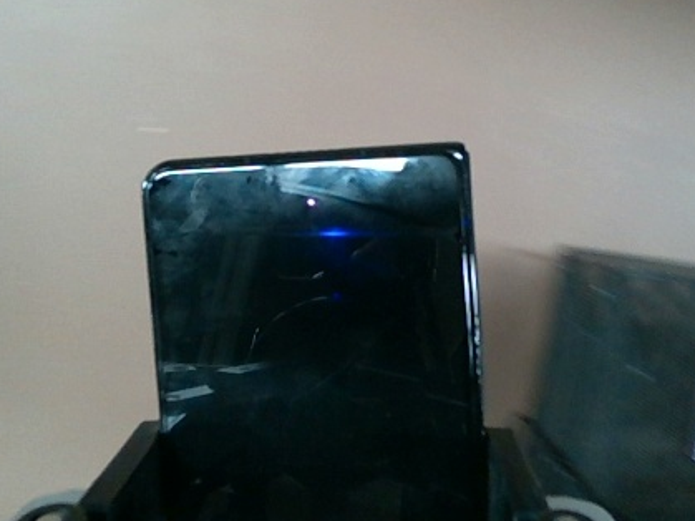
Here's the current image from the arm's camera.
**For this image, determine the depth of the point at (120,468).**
Estimated at 13.7 centimeters.

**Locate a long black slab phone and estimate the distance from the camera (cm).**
(314,380), 13.9 centimeters

